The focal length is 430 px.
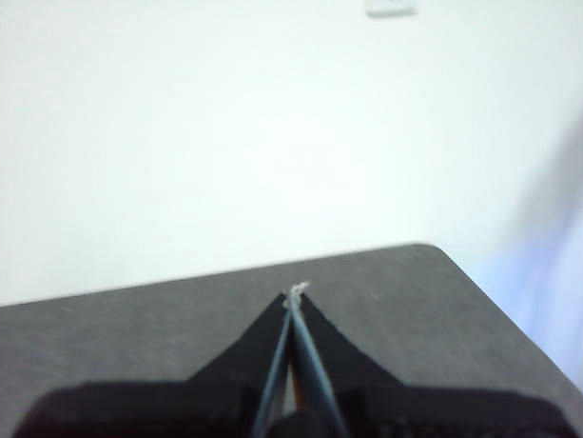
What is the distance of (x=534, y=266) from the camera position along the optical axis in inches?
40.73

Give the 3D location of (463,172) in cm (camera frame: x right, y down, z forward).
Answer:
(35.9, -9.6, 89.2)

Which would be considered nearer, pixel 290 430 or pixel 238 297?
pixel 290 430

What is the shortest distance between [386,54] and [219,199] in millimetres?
405

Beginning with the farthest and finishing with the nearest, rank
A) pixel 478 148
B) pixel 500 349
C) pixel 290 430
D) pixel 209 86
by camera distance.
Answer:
pixel 478 148 > pixel 209 86 > pixel 500 349 > pixel 290 430

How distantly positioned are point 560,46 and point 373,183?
0.429 meters

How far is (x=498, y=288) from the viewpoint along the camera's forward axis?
41.47 inches

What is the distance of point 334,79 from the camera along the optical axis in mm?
768

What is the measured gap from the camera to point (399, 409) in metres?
0.055

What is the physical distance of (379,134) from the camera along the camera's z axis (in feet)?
2.709

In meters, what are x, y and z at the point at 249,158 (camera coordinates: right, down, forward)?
(-0.078, -0.113, 0.801)

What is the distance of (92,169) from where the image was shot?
763mm

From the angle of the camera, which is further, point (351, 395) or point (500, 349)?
point (500, 349)

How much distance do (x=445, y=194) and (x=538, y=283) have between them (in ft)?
1.266

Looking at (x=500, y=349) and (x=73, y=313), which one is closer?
(x=500, y=349)

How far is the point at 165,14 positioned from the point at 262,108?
0.210 metres

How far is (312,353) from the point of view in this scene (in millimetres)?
94

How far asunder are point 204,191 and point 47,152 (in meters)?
0.271

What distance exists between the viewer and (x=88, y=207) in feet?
2.592

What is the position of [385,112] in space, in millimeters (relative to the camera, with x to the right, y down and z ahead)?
(178, -201, 809)

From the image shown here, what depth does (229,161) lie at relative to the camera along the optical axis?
0.797 m

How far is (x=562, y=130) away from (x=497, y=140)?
0.467ft

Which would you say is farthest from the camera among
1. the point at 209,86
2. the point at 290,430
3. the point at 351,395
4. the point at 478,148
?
the point at 478,148
